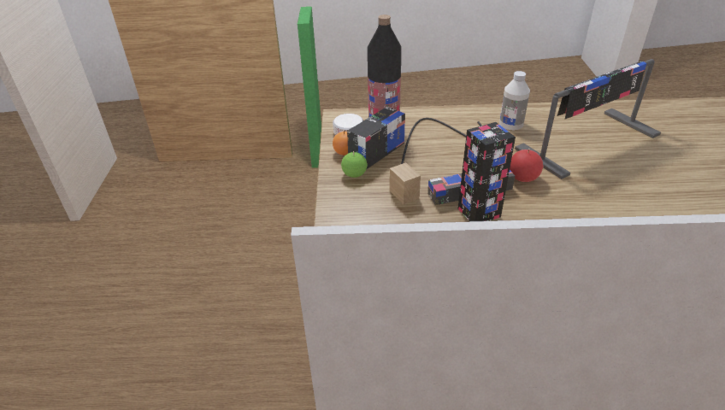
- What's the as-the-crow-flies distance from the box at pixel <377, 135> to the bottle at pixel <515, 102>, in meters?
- ~0.40 m.
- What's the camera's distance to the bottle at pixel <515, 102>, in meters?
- ~1.43 m.
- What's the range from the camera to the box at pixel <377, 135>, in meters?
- ~1.32 m.
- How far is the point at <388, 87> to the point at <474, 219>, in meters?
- ~0.44 m.
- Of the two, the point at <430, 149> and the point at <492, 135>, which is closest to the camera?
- The point at <492, 135>.
